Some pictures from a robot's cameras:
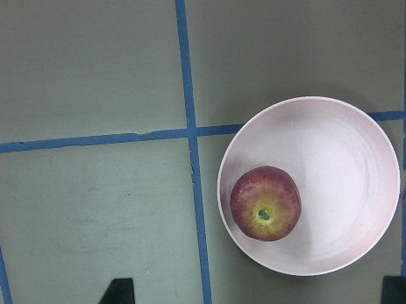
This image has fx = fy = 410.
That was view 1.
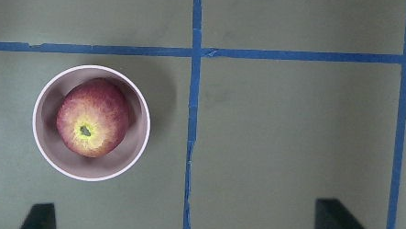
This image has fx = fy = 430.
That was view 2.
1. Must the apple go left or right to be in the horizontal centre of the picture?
right
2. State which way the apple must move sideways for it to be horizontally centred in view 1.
left
